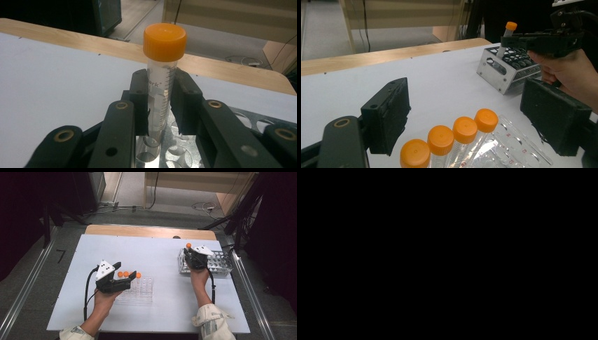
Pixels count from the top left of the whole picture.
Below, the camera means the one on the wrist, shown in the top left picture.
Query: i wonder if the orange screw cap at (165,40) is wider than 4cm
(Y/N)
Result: N
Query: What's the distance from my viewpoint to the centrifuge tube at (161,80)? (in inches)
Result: 3.0in
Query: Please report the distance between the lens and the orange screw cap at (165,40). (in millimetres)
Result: 60mm
